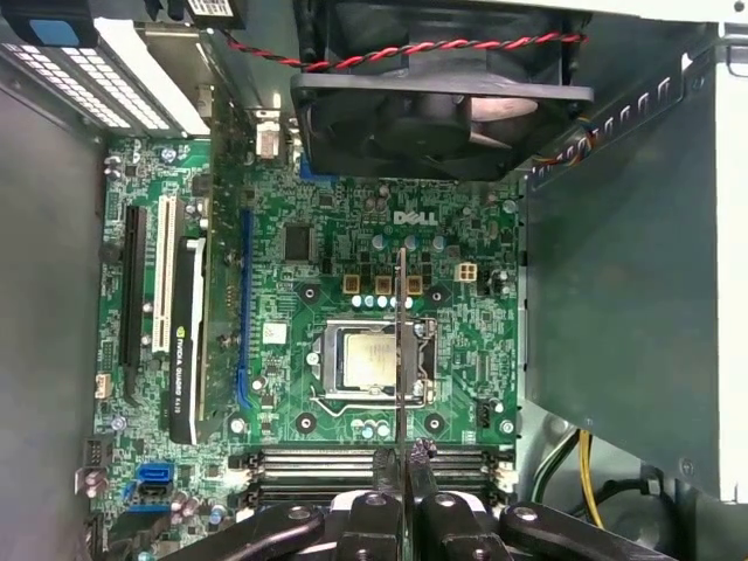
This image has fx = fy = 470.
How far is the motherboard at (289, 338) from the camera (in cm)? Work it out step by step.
Actual span ≈ 24.5 cm
Edge pixels: (99, 321), (517, 359)
Span in pixels = √((517 − 99)² + (359 − 321)²) = 420 px
Distance from the camera = focal length × actual span / span in pixels = 470 × 24.5 / 420 = 27.4 cm
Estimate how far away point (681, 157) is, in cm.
15.6
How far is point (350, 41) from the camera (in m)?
0.138
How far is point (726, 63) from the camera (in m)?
0.142
